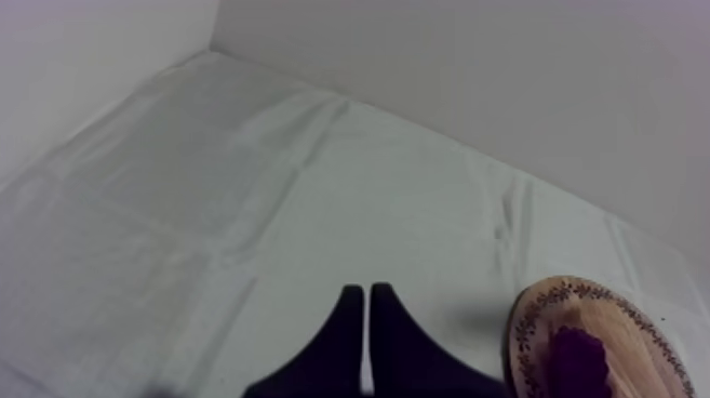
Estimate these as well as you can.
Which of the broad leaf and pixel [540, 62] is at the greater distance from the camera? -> can't see any broad leaf
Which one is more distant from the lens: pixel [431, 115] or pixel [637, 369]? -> pixel [431, 115]
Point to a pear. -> not in this picture
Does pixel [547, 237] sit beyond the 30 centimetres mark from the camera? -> yes
